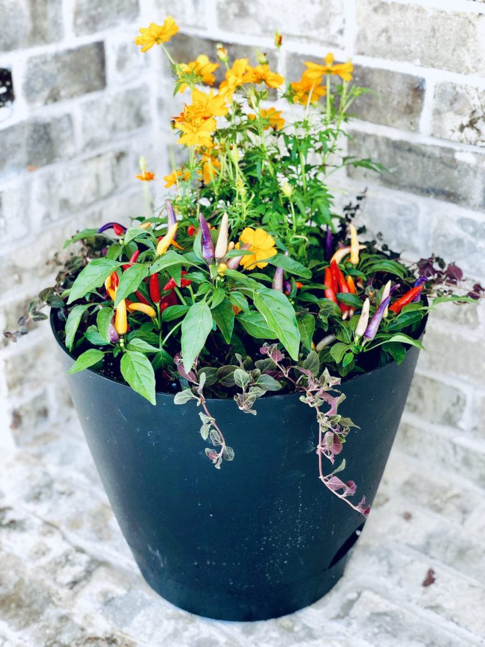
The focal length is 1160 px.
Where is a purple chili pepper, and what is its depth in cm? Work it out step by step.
Pixel: (206, 240)
Opposite edges: (201, 213), (209, 263)
Size in pixels = √((209 − 201)² + (263 − 213)²) = 51 px
True size ≈ 4.7 cm
Distance = focal length × true size ÷ size in pixels = 1160 × 4.7 ÷ 51 = 106.9 cm
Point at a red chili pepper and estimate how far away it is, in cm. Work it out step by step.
Pixel: (340, 285)
Opposite edges: (333, 261), (347, 312)
Size in pixels = √((347 − 333)² + (312 − 261)²) = 53 px
True size ≈ 5.4 cm
Distance = focal length × true size ÷ size in pixels = 1160 × 5.4 ÷ 53 = 118.2 cm
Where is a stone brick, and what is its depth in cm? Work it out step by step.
Pixel: (64, 74)
Opposite edges: (24, 89), (104, 60)
Size in pixels = √((104 − 24)² + (89 − 60)²) = 85 px
True size ≈ 10.6 cm
Distance = focal length × true size ÷ size in pixels = 1160 × 10.6 ÷ 85 = 144.7 cm
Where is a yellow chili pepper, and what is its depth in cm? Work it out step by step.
Pixel: (353, 246)
Opposite edges: (352, 224), (355, 265)
Size in pixels = √((355 − 352)² + (265 − 224)²) = 41 px
True size ≈ 4.2 cm
Distance = focal length × true size ÷ size in pixels = 1160 × 4.2 ÷ 41 = 118.8 cm
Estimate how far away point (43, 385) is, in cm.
156.3
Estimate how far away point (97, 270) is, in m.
1.126
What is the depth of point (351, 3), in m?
1.367
